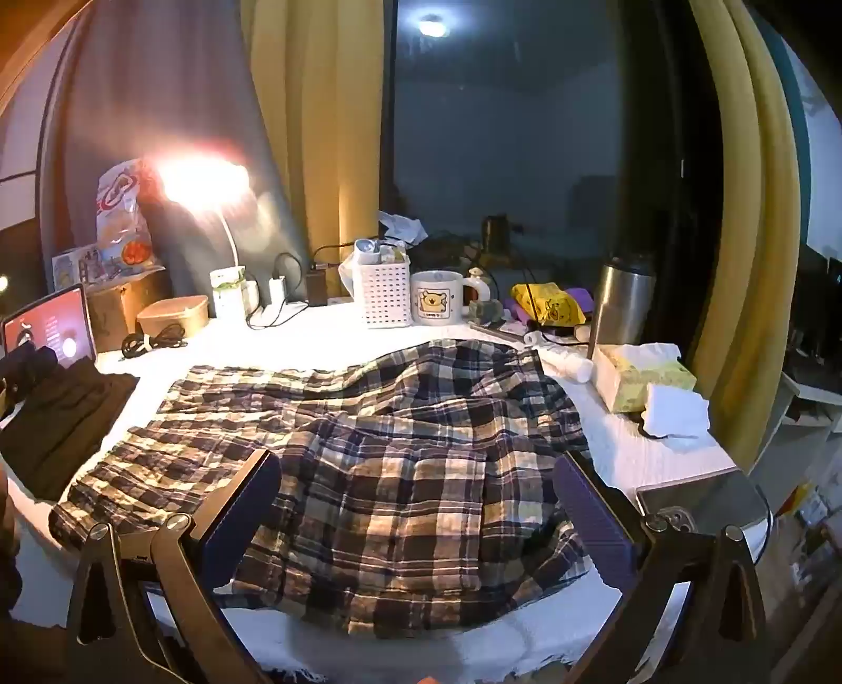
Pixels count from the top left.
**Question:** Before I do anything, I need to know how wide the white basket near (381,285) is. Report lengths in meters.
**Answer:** It measures about 0.090 m.

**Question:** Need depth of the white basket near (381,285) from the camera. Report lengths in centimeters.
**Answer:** I'd estimate 52.2 cm.

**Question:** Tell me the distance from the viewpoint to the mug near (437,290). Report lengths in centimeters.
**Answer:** Close to 53.6 cm.

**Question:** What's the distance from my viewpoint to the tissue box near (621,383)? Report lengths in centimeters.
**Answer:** It's about 29.8 cm away.

